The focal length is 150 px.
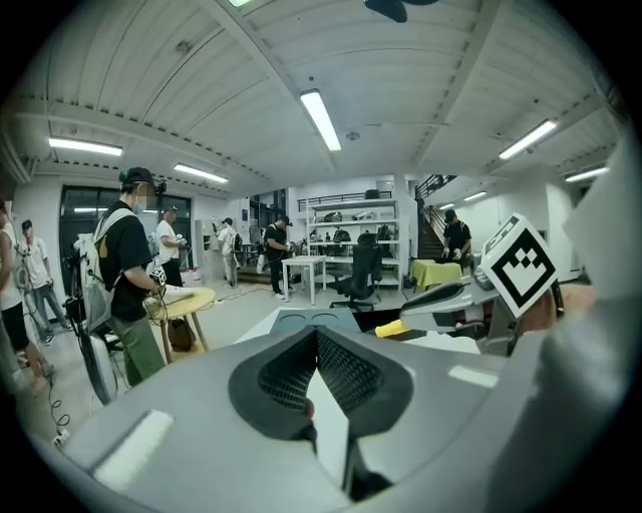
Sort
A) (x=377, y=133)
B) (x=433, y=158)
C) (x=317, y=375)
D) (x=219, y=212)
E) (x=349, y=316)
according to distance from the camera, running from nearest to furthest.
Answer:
(x=317, y=375)
(x=349, y=316)
(x=377, y=133)
(x=433, y=158)
(x=219, y=212)

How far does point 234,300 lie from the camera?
274.1cm

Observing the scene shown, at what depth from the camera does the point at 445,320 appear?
0.134m

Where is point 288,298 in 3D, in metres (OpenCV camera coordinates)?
(-0.532, 0.801, 2.682)

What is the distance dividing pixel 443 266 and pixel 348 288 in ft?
5.629

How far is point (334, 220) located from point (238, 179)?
306.0 cm

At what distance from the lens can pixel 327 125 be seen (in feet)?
5.193

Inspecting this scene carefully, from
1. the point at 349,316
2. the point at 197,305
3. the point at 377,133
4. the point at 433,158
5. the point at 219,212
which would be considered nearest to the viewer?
the point at 349,316

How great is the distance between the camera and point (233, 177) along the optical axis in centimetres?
366.1

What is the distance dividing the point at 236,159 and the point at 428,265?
4.271 m

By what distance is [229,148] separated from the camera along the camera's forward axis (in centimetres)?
230.3

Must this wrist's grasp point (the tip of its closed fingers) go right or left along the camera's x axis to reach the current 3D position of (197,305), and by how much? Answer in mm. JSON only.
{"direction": "left", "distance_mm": 809}

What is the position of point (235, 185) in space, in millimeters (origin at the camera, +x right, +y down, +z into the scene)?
(-2604, -2178, 4228)

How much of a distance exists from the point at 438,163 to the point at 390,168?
49.74 inches

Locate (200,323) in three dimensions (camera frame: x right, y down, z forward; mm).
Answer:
(-1727, 1017, 1792)

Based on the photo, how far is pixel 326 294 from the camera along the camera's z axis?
3004mm

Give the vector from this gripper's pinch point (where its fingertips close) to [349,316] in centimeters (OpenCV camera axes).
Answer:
(9.2, 14.0, 33.7)

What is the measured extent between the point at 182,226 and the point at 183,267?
120.5 cm

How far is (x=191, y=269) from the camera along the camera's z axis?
3548 millimetres

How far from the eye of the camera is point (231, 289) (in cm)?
338.2

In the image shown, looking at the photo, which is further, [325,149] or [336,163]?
[336,163]

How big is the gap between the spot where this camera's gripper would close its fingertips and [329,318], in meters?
0.367

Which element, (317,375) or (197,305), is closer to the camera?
(317,375)

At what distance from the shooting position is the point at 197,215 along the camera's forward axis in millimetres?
3805

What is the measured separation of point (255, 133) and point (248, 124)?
25.7cm

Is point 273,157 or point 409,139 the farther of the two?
point 273,157

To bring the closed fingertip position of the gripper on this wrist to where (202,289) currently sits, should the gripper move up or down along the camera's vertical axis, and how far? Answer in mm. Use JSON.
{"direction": "down", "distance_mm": 249}
